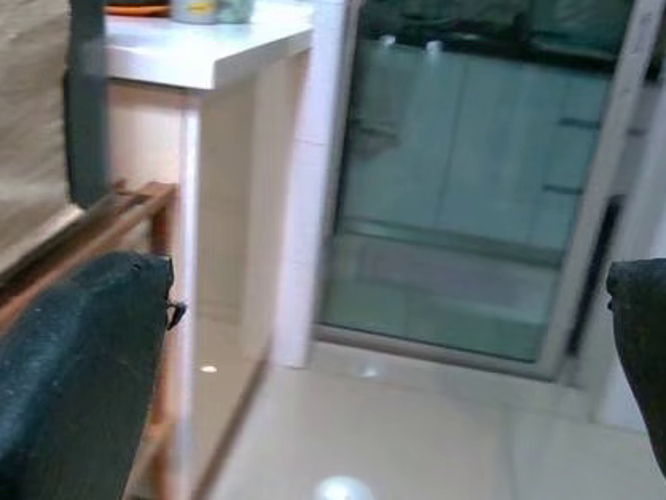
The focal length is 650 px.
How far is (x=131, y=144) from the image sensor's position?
2.582 ft

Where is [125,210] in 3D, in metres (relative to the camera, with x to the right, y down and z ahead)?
(-0.231, -0.044, 0.726)

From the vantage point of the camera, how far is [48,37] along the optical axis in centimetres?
50.8

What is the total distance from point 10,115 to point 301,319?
96.5 cm

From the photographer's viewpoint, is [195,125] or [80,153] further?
[195,125]

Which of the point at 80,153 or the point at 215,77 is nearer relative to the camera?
the point at 80,153

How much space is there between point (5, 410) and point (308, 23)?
1.171m

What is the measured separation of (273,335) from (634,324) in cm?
131.0

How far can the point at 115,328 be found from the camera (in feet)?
0.267

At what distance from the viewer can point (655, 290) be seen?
0.089m

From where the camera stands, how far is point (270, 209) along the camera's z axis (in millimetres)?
1166

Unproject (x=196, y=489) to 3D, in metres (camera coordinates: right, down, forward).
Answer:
(-0.218, 0.383, 1.069)

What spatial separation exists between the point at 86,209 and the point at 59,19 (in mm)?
180

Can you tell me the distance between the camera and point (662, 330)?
0.087 metres

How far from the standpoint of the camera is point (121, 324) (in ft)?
0.273

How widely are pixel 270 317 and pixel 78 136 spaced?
0.791 meters

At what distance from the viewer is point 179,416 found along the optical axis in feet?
3.026

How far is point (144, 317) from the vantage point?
9.1 cm

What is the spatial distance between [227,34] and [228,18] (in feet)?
0.477

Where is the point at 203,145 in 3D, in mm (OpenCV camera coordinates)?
(-160, -129, 796)

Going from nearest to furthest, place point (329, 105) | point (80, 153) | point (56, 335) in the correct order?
point (56, 335) < point (80, 153) < point (329, 105)

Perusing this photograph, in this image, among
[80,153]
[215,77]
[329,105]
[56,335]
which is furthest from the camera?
[329,105]
